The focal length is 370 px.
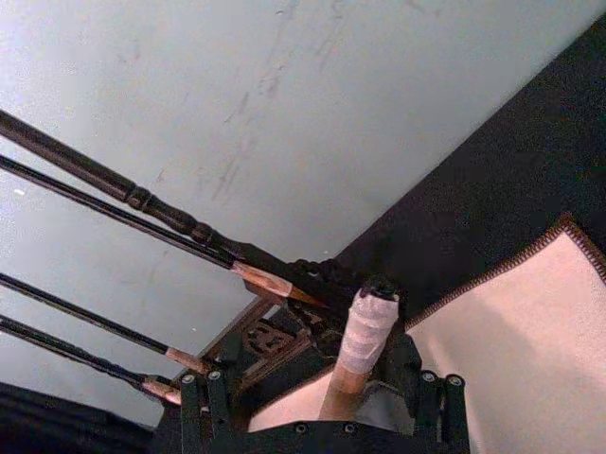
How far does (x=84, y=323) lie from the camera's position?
65.0 centimetres

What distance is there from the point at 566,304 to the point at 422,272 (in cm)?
11.7

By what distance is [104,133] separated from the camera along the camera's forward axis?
37.9 centimetres

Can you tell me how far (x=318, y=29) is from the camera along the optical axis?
291 millimetres

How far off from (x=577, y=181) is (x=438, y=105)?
0.459ft

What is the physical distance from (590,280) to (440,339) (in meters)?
0.09

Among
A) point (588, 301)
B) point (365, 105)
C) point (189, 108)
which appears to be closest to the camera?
point (588, 301)

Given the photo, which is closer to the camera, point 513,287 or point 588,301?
point 588,301

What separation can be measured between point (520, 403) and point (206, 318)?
48.8 centimetres

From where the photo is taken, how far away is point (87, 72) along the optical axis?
1.106ft

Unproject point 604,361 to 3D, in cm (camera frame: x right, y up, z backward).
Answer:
(12.8, -5.7, -15.6)

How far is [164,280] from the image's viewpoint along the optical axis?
537 mm

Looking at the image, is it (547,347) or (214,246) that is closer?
(547,347)

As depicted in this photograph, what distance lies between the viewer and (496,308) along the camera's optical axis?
21.3cm

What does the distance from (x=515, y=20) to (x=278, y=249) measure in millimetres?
321

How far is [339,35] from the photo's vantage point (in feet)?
0.96

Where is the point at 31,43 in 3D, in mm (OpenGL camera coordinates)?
(-237, 162, -326)

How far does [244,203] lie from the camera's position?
420 millimetres

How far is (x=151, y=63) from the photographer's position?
324mm

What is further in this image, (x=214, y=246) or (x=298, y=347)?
(x=298, y=347)

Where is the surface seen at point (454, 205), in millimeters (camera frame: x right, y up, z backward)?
(123, 17, -299)

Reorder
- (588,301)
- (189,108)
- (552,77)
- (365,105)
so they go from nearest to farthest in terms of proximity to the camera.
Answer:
(588,301) < (552,77) < (365,105) < (189,108)

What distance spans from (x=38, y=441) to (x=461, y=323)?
1045mm
